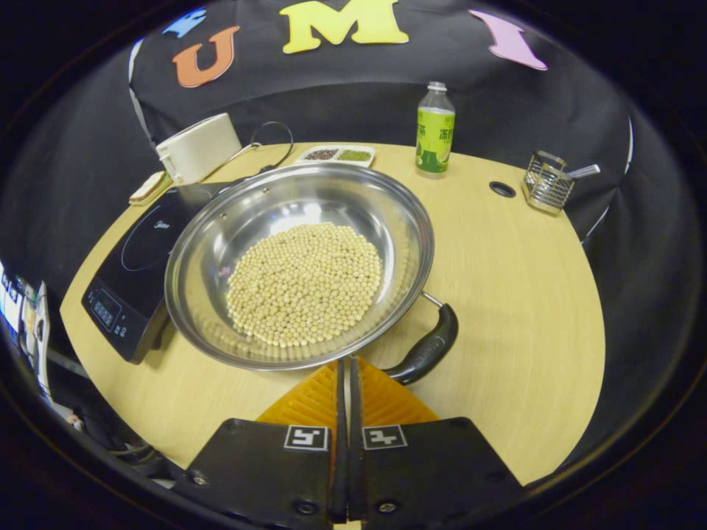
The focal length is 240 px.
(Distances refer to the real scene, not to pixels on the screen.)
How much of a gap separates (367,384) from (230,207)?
0.878ft

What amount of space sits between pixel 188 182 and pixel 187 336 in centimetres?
53.7

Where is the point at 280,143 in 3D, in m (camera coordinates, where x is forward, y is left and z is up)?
(0.612, 0.218, 0.423)

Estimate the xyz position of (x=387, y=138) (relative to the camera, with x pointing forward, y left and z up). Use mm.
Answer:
(593, -100, 416)

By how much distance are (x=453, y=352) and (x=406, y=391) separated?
116mm

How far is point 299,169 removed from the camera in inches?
10.64

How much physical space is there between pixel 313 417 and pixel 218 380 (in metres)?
0.172

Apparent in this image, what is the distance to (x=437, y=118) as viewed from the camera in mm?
290

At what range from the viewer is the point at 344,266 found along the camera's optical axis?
0.806 feet

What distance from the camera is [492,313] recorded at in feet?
0.705

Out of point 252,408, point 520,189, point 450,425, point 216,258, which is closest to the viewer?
point 450,425

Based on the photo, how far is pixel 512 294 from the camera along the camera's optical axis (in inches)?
8.87

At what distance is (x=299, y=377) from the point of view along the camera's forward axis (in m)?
0.190

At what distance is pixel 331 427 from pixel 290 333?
0.139 meters

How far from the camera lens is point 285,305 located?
224 millimetres

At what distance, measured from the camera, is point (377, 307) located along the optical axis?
0.684ft

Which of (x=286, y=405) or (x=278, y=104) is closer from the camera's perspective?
(x=286, y=405)

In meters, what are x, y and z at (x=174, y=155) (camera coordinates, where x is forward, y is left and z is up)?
(0.386, 0.421, 0.301)

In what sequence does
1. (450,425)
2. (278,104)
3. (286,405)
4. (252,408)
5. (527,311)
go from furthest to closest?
(278,104), (527,311), (252,408), (286,405), (450,425)

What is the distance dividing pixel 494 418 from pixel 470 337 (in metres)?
0.098

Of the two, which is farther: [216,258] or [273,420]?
[216,258]

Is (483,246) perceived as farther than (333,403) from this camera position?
Yes

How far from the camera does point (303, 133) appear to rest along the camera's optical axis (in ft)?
2.035
